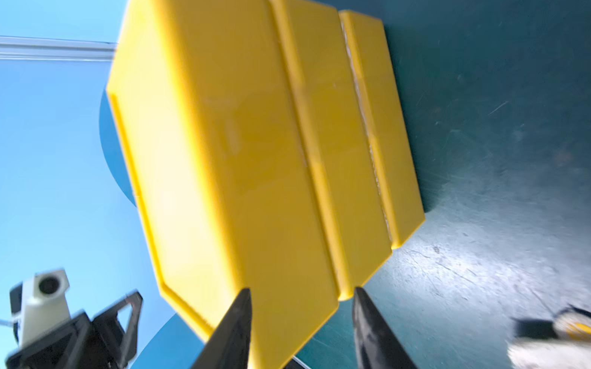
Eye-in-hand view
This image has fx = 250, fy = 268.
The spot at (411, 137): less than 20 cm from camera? nope
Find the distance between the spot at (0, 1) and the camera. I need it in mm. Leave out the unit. 427
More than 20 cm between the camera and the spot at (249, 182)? nope
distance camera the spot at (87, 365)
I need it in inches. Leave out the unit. 10.8
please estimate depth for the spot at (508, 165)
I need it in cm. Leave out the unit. 21.4
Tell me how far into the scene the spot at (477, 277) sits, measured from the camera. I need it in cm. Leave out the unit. 25.5
